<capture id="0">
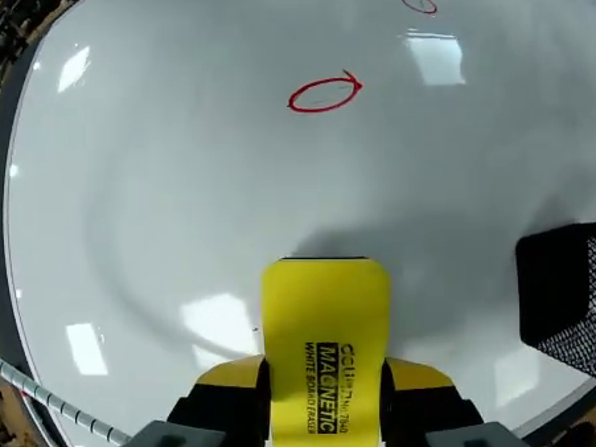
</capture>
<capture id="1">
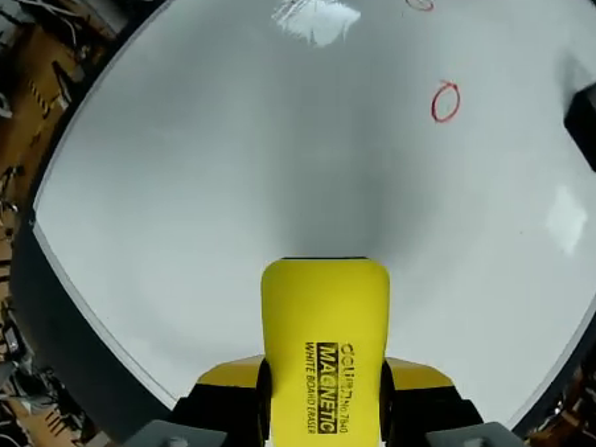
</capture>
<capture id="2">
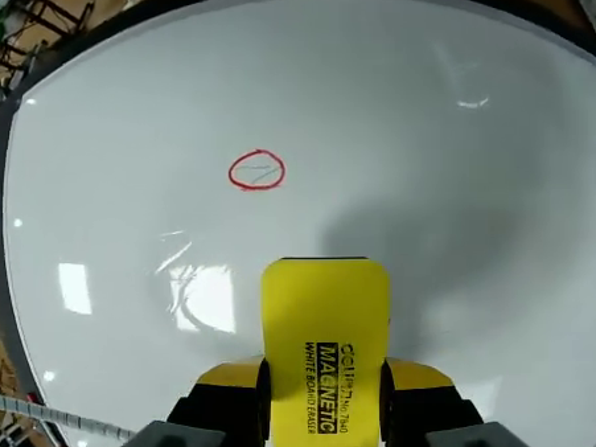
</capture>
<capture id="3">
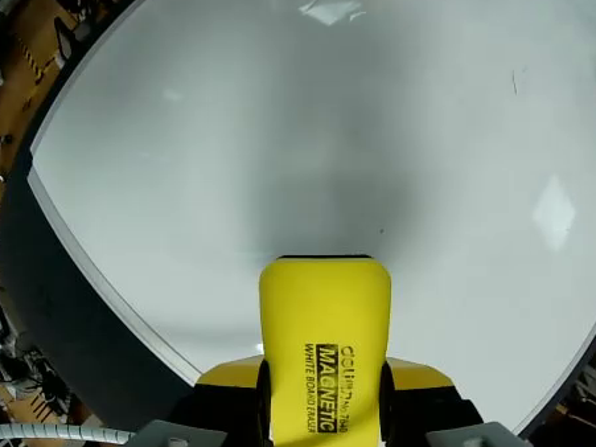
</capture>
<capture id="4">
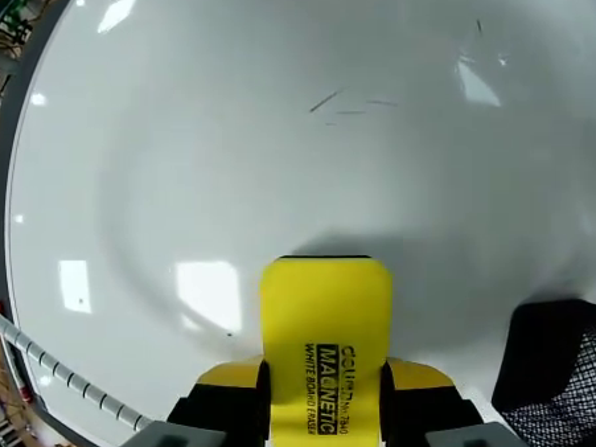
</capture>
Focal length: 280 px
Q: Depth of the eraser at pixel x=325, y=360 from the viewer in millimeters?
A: 93
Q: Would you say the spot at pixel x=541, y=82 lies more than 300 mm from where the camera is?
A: No
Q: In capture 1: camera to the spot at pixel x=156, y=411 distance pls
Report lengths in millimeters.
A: 205
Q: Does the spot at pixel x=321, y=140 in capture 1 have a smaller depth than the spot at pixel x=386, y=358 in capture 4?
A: No
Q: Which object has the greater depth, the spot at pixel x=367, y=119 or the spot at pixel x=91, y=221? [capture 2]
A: spot at pixel x=91, y=221
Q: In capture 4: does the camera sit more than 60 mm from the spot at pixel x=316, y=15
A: Yes
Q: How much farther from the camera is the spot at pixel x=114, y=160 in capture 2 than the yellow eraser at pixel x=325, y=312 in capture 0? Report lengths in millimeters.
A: 82
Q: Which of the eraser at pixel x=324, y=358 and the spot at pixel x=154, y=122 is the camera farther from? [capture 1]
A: spot at pixel x=154, y=122
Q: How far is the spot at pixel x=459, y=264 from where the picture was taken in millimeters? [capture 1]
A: 180
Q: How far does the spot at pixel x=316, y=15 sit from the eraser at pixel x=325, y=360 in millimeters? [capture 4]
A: 185
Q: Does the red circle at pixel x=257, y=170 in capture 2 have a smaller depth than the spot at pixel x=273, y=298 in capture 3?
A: No
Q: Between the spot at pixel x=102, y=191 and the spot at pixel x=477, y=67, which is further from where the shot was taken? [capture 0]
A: spot at pixel x=102, y=191
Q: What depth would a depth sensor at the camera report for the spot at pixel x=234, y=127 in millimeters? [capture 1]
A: 203
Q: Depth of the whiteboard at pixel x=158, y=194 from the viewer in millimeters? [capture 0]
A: 155
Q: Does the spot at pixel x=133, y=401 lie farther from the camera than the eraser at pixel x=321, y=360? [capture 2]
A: Yes
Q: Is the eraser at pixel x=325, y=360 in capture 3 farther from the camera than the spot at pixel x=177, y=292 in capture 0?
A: No
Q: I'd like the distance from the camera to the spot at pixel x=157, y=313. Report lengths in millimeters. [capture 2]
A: 180
